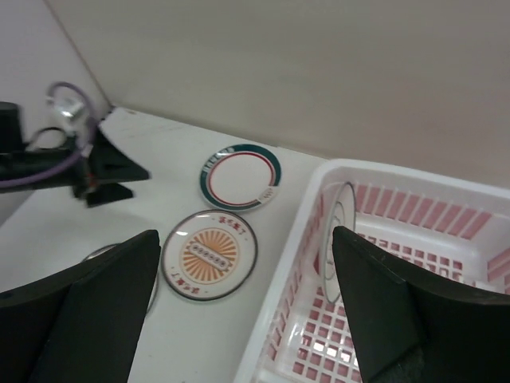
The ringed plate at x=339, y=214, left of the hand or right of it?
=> Right
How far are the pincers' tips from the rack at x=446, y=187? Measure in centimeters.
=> 41.6 cm
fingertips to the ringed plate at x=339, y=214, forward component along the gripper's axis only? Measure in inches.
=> 8.1 in
